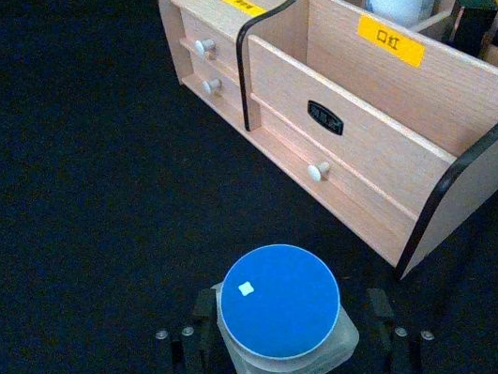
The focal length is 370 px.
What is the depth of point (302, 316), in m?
0.16
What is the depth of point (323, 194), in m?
0.27
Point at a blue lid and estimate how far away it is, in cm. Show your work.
Pixel: (279, 298)
Edges: (221, 302), (339, 302)
Size in pixels = 339 - 221 = 118 px
True size ≈ 5.2 cm
Distance = focal length × true size / size in pixels = 370 × 5.2 / 118 = 16.3 cm
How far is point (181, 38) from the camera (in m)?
0.34
